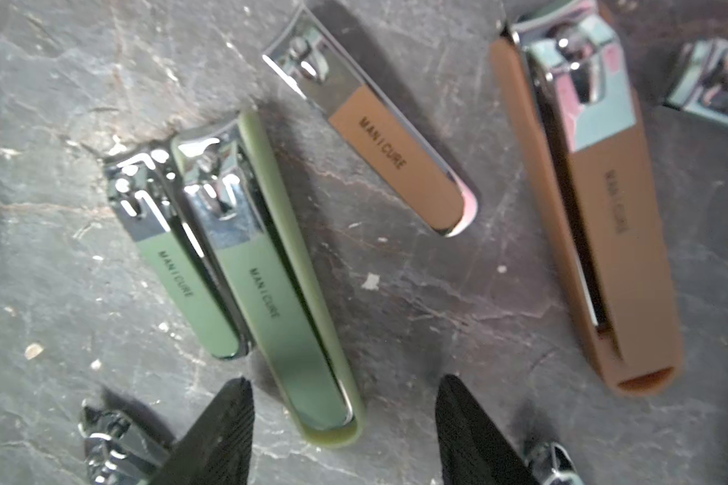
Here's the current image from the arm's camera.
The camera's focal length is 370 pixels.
The sideways direction that takes the gripper toward the small green clipper at 173,248 is left.
As seen in the photo, from the large green clipper at 282,288 the gripper is off to the right.
best vertical move in the frame to get away from the large green clipper at 282,288: down
